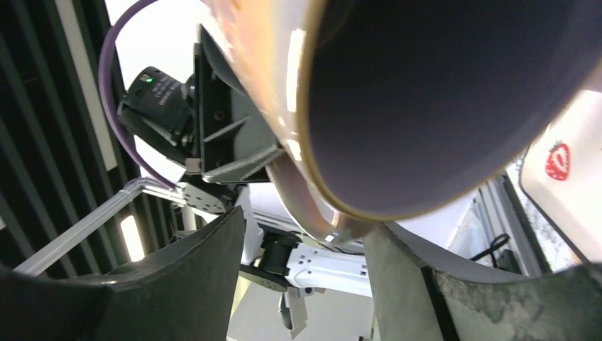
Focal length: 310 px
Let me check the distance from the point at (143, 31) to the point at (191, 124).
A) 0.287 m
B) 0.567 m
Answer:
B) 0.567 m
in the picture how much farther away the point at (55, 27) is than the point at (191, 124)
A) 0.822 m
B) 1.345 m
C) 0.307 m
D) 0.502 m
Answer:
B) 1.345 m
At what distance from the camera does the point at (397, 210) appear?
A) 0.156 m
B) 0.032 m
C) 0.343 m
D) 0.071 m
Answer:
D) 0.071 m
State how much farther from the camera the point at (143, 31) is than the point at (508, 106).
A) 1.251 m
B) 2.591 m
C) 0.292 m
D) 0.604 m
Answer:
D) 0.604 m
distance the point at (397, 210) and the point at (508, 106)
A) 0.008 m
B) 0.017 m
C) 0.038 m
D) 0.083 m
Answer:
C) 0.038 m
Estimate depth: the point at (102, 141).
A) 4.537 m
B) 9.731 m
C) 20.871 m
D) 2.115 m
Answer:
D) 2.115 m
